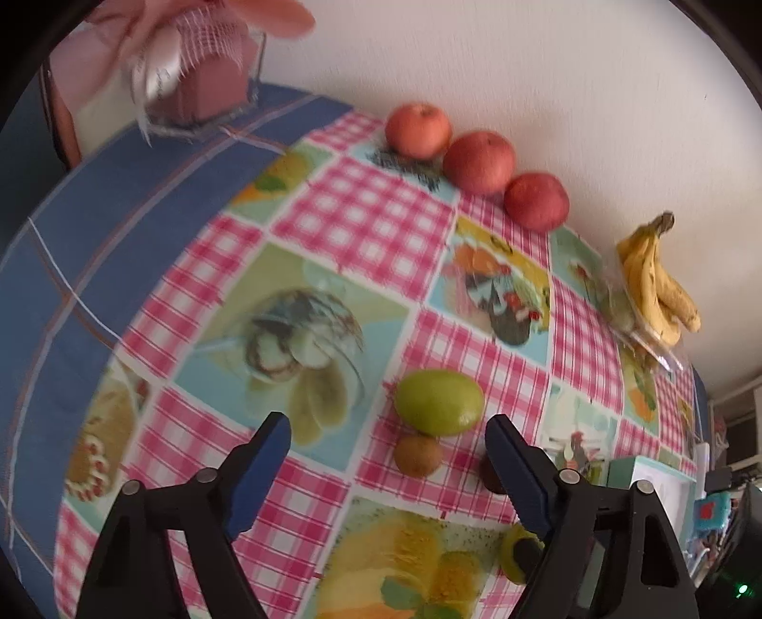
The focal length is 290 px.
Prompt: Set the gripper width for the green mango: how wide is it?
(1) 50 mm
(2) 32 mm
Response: (1)

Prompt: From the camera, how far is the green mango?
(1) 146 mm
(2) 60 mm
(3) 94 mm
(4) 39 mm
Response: (1)

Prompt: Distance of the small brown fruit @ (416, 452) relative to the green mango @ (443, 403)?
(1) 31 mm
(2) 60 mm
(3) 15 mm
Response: (1)

